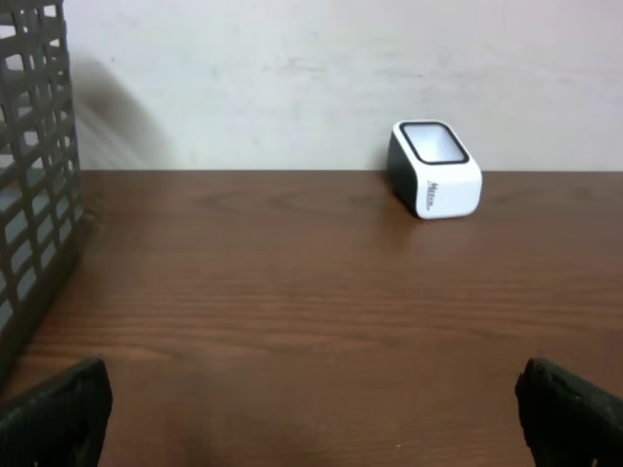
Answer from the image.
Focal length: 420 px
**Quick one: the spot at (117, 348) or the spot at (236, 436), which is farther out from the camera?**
the spot at (117, 348)

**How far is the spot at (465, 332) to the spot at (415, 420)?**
That's roughly 10.4 cm.

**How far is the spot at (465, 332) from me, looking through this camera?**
About 35.4 cm.

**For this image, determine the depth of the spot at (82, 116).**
The camera is 54.4 cm from the spot at (82, 116).

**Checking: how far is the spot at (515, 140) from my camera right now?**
Maybe 66.1 cm.

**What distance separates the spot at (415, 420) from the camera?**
Maybe 28.0 cm.

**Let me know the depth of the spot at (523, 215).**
That's 54.8 cm.

